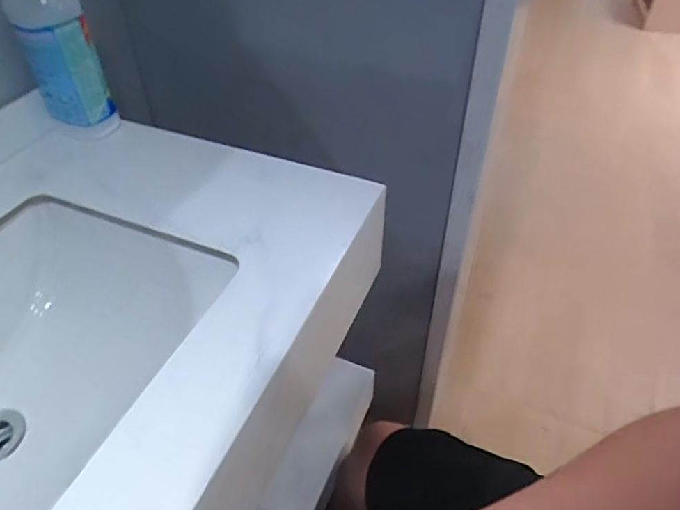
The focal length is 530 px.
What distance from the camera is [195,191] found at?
0.639m

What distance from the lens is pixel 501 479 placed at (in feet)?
2.124

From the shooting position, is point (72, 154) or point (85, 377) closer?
point (85, 377)

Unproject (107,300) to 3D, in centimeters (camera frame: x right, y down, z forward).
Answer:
(-27.6, 5.3, 62.5)

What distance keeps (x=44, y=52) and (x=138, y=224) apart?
251 mm

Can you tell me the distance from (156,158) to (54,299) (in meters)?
0.215

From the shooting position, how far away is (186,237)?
1.888 ft

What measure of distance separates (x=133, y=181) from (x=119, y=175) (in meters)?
0.026

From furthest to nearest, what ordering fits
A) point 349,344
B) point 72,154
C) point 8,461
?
point 349,344, point 72,154, point 8,461

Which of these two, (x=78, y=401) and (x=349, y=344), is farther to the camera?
(x=349, y=344)

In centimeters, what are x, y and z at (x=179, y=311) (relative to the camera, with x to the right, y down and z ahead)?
(-18.1, 6.3, 59.5)

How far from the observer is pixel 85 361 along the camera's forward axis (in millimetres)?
615

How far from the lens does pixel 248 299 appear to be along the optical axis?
0.503 meters

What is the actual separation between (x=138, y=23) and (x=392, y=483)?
772 mm

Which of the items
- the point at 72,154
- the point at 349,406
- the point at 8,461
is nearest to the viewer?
the point at 8,461

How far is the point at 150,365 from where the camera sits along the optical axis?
1.964 feet

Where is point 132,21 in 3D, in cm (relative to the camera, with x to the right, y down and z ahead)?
(-33.2, -37.4, 81.9)

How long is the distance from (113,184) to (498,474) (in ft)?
1.928

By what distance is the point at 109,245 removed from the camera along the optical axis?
623 millimetres

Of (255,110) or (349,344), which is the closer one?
(255,110)

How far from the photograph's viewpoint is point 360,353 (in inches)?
47.13

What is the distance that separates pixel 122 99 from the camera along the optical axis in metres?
0.936

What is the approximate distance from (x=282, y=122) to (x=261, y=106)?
0.166 feet
